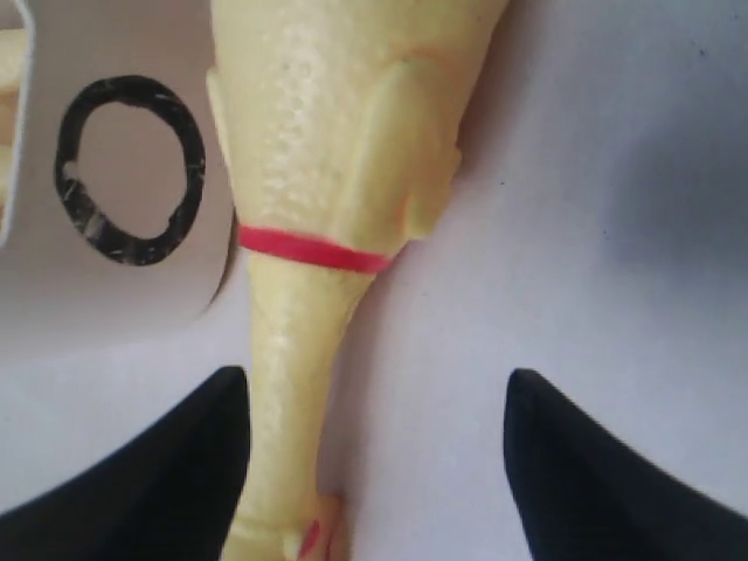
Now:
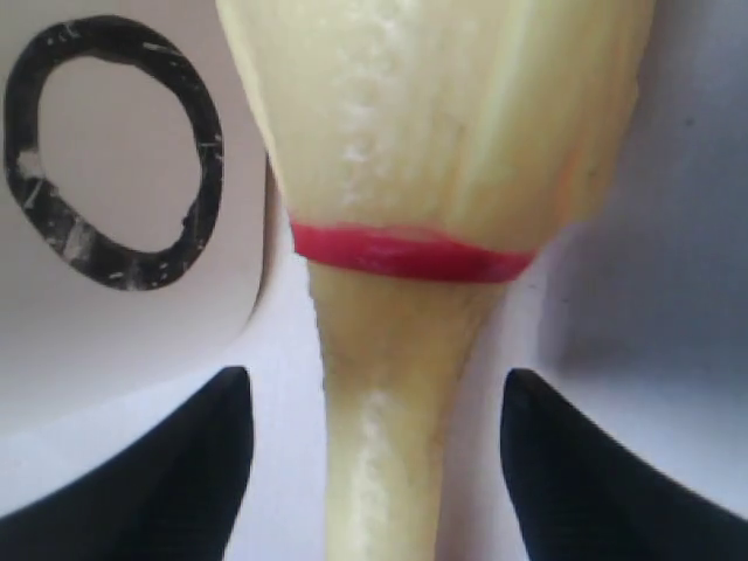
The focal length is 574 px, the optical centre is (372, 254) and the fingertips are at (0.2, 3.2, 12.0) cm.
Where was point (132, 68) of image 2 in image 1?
[146, 110]
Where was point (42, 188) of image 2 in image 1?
[76, 187]
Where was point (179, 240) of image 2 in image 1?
[165, 232]
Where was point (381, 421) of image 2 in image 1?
[281, 358]
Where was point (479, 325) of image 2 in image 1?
[353, 300]
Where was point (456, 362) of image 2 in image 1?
[334, 323]
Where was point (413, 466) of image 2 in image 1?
[299, 390]
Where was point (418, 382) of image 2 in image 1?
[307, 333]
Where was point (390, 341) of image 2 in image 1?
[291, 304]
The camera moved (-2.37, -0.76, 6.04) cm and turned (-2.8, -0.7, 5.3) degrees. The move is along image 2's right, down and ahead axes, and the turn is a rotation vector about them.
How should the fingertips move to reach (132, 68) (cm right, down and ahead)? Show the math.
In image 1: (146, 110)
Lens distortion: small
Corrected for the turn = (146, 110) rotated by (2.8, 0.7, -5.3) degrees = (138, 102)
Parallax in y = 102 − 68 = 34 px
Pixels from centre = 102 − 254 = -152 px
Depth = (focal length × move down − pixels from centre × move ahead) ÷ parallax = (574 × (-0.76) − (-152) × 6.04) ÷ 34 = (-436.24 − (-918.08)) ÷ 34 = 481.84 ÷ 34 = 14.2 cm
Right of the camera = (x − centre x) × depth ÷ focal length = (132 − 372) × 14.2 ÷ 574 = -5.9 cm
Down from the camera = (y − centre y) × depth ÷ focal length = (68 − 254) × 14.2 ÷ 574 = -4.6 cm
Offset = (right, down, depth) − fingertips = (-5.9, -4.6, 14.2) − (0.2, 3.2, 12.0) = (-6.1, -7.8, 2.2) cm
If I closed now, would that point be between the fingertips? no
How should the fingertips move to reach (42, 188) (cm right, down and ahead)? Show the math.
In image 1: (76, 187)
Lens distortion: small
Corrected for the turn = (76, 187) rotated by (2.8, 0.7, -5.3) degrees = (77, 186)
Parallax in x = 77 − 42 = 35 px
Pixels from centre = 77 − 372 = -295 px
Depth = (focal length × move right − pixels from centre × move ahead) ÷ parallax = (574 × (-2.37) − (-295) × 6.04) ÷ 35 = (-1360.38 − (-1781.8)) ÷ 35 = 421.42 ÷ 35 = 12.0 cm
Right of the camera = (x − centre x) × depth ÷ focal length = (42 − 372) × 12.0 ÷ 574 = -6.9 cm
Down from the camera = (y − centre y) × depth ÷ focal length = (188 − 254) × 12.0 ÷ 574 = -1.4 cm
Offset = (right, down, depth) − fingertips = (-6.9, -1.4, 12.0) − (0.2, 3.2, 12.0) = (-7.1, -4.6, 0.0) cm
If I closed now, would that point be between the fingertips? no
